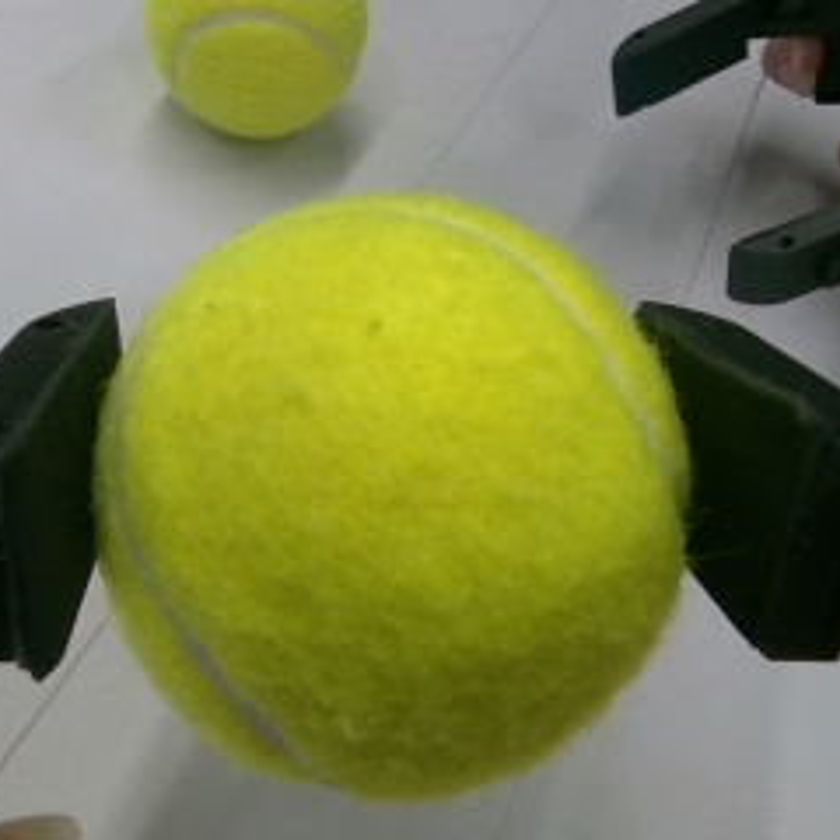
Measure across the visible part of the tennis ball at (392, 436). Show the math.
True size ~ 6.5 cm
Endpoints: (392, 197), (392, 796)
Size in pixels = 796 - 197 = 599 px
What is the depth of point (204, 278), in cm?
8.6
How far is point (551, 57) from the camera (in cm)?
30.7
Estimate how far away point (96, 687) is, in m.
0.153
